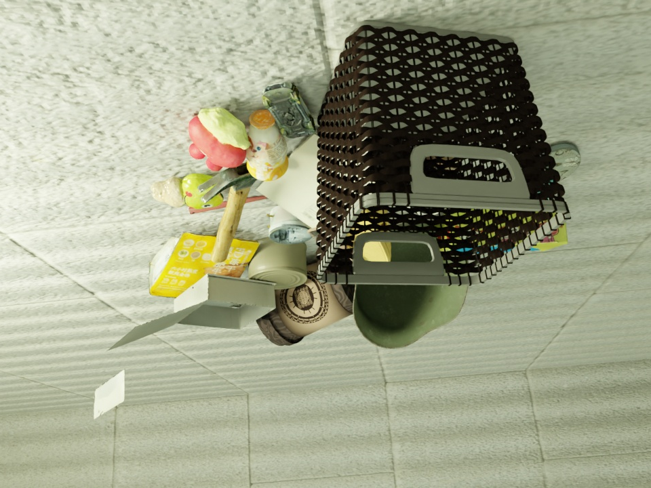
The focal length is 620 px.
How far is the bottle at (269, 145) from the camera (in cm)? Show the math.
Opposite edges: (263, 109), (268, 181)
Real size ≈ 10.5 cm
Size in the image = √((268 - 263)² + (181 - 109)²) = 72 px
Depth = focal length · real size / size in the image = 620 · 10.5 / 72 = 90.4 cm
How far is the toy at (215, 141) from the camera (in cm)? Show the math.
Opposite edges: (190, 137), (248, 137)
Real size ≈ 8.2 cm
Size in the image = 248 - 190 = 58 px
Depth = focal length · real size / size in the image = 620 · 8.2 / 58 = 87.7 cm
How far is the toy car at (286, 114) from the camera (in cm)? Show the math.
Opposite edges: (274, 84), (303, 137)
Real size ≈ 8.2 cm
Size in the image = √((303 - 274)² + (137 - 84)²) = 60 px
Depth = focal length · real size / size in the image = 620 · 8.2 / 60 = 84.7 cm
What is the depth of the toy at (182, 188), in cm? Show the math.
Opposite edges: (150, 187), (223, 200)
Real size ≈ 12.2 cm
Size in the image = √((223 - 150)² + (200 - 187)²) = 74 px
Depth = focal length · real size / size in the image = 620 · 12.2 / 74 = 102.2 cm
